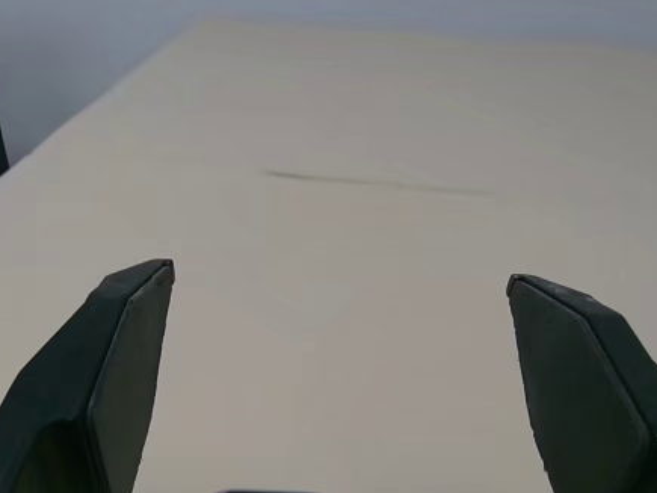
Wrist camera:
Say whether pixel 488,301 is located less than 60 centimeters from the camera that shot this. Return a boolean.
True
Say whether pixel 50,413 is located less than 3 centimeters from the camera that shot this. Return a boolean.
False
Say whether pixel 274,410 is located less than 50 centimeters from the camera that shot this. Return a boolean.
True
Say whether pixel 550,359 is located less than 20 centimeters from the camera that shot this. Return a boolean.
True
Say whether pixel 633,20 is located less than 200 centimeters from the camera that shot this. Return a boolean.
True
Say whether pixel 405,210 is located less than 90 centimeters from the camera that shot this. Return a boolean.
True
